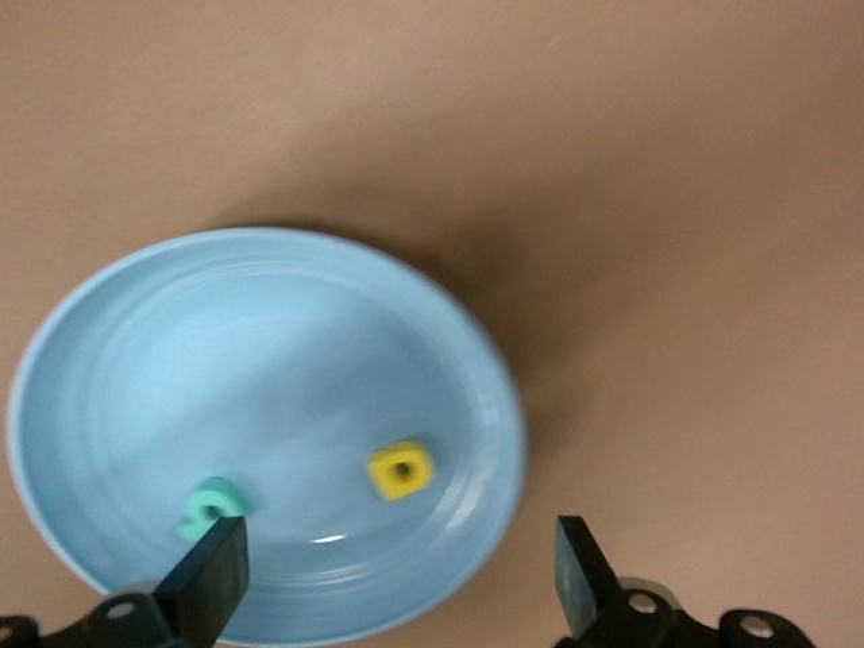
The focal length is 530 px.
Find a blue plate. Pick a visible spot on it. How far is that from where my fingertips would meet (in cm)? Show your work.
Where the fingertips would meet: at (403, 527), depth: about 16.4 cm
Blue plate: at (203, 351), depth: about 21.0 cm
Forward = object depth - fingertip depth = 21.0 - 16.4 = 4.6 cm
Right of the fingertips: about -8.3 cm
Down from the fingertips: about -5.3 cm
Straight-line distance = sqrt(forward^2 + right^2 + down^2) = sqrt(4.6^2 + (-8.3)^2 + (-5.3)^2) = 10.9 cm
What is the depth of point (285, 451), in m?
0.23
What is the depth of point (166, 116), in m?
0.18
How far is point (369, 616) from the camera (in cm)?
24.4
